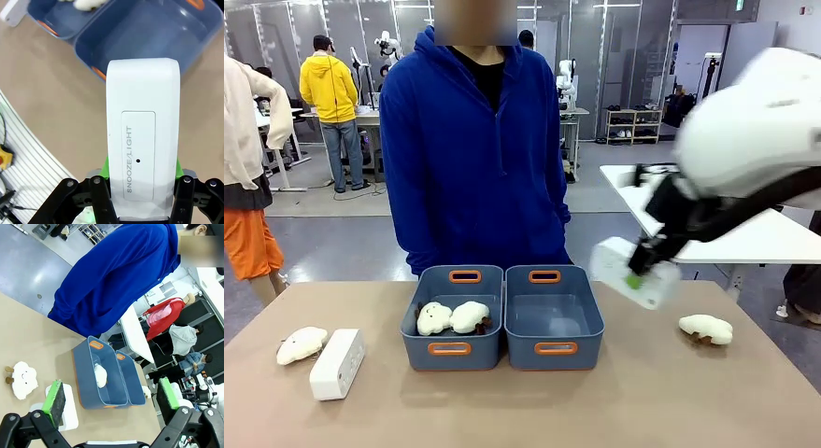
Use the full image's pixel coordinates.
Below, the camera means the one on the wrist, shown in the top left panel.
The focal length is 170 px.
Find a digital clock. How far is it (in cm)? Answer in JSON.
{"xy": [143, 117], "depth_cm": 10.1}
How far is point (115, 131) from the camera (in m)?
0.103
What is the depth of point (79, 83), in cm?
39.0
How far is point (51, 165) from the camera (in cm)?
56.8
